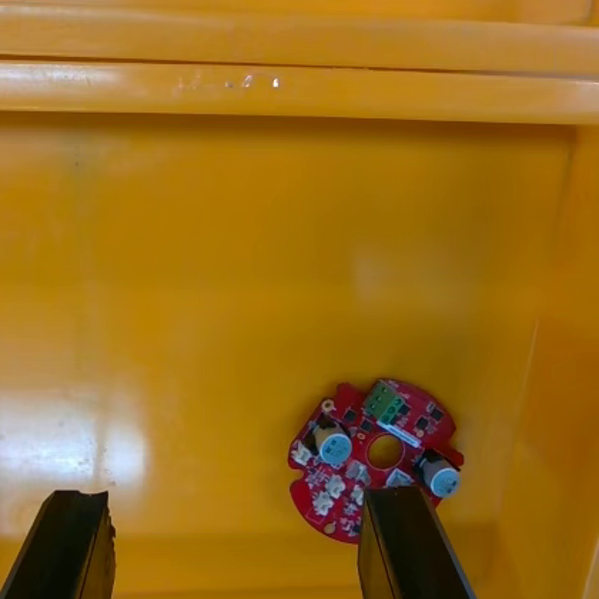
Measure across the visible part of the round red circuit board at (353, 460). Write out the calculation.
Actual size ≈ 9.0 cm
Edges: (291, 490), (450, 415)
Size in pixels = sqrt((450 - 291)^2 + (490 - 415)^2) = 176 px
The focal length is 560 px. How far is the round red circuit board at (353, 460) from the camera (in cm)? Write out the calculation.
Distance from the camera = focal length * actual size / size in pixels = 560 * 9.0 / 176 = 28.6 cm
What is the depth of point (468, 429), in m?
0.296
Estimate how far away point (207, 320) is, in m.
0.267
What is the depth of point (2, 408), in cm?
27.4
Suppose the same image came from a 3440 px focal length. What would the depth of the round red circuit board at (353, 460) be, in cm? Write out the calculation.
Distance from the camera = focal length * actual size / size in pixels = 3440 * 9.0 / 176 = 175.9 cm
